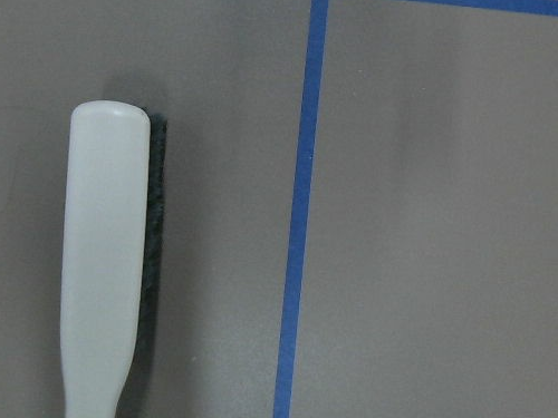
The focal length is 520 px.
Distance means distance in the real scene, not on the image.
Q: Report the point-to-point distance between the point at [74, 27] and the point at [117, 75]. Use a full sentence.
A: The point at [117, 75] lies at a distance from the point at [74, 27] of about 3.7 cm.
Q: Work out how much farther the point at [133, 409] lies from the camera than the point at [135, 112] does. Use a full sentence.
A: The depth of the point at [133, 409] minus the depth of the point at [135, 112] comes out to 6.6 cm.
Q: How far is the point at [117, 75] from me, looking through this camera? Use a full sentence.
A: The distance from the camera to the point at [117, 75] comes out to 30.3 cm.
